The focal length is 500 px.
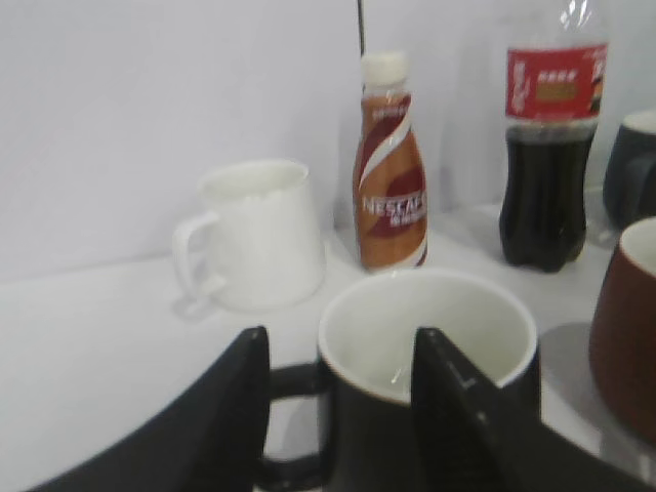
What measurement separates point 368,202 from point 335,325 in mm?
176

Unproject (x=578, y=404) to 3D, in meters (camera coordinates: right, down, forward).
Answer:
(0.125, 0.087, 0.254)

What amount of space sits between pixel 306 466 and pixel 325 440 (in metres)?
0.026

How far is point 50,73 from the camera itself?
0.389 metres

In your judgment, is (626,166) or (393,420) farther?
(626,166)

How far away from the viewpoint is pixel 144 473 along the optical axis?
0.211 ft

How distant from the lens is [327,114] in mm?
440

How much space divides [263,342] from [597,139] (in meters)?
0.492

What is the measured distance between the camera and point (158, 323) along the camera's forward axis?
1.176 ft

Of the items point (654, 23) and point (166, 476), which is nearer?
point (166, 476)

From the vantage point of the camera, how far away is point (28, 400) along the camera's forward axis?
29.9 centimetres

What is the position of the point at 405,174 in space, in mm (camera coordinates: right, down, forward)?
(55, -39, 360)

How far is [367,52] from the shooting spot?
1.401 feet

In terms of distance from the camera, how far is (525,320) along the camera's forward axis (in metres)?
0.184

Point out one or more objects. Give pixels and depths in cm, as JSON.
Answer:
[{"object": "cup", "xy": [431, 319], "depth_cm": 21.7}]

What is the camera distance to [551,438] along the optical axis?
0.243 ft

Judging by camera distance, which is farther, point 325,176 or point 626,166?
point 325,176

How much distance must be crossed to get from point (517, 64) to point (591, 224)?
18.0cm
